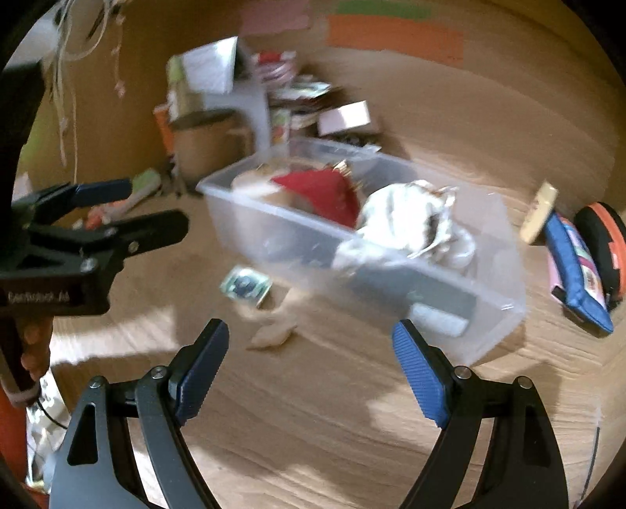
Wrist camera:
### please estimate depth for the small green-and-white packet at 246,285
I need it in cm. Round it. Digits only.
19

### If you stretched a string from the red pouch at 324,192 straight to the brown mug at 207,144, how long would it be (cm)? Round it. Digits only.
19

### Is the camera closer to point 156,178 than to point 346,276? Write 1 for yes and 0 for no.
0

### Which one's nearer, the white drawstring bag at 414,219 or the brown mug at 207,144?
white drawstring bag

